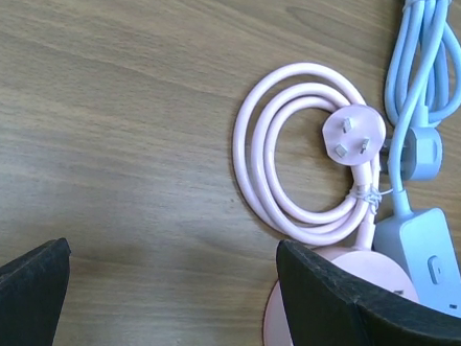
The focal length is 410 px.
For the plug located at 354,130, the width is 4 cm.
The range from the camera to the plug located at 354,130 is 25 cm.
